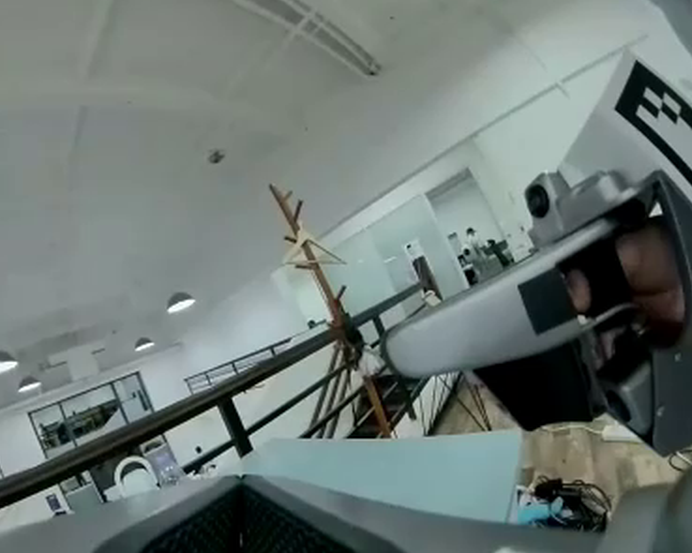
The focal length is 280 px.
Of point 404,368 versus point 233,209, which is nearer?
point 404,368

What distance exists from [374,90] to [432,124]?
2.713 feet

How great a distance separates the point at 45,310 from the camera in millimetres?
3125

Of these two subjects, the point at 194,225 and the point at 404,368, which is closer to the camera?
the point at 404,368

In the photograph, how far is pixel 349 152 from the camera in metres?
3.77

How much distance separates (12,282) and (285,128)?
4537 millimetres

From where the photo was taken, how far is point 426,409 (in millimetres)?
2216

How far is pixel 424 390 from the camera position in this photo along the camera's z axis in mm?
2602

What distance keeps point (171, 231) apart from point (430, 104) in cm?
410.8

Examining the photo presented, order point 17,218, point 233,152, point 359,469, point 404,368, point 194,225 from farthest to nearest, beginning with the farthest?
point 194,225 > point 233,152 > point 17,218 > point 359,469 > point 404,368

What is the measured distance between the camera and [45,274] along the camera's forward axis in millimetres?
2701

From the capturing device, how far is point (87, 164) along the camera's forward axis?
2.15m

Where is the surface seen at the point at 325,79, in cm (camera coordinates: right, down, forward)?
(-9.9, -243.3, 336.1)

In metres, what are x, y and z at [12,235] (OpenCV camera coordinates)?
(-3.767, -0.778, 1.885)

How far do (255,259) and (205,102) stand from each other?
8.978ft

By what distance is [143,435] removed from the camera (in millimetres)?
638

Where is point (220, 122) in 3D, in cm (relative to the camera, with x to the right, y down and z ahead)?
(-132.7, -188.5, 303.0)

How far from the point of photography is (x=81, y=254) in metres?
3.10

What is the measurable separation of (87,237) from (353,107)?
4.03 meters

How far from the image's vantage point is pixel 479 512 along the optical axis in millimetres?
357

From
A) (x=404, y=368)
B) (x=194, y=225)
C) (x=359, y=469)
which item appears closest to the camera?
(x=404, y=368)

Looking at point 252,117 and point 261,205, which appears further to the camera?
point 261,205

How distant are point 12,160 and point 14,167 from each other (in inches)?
3.88
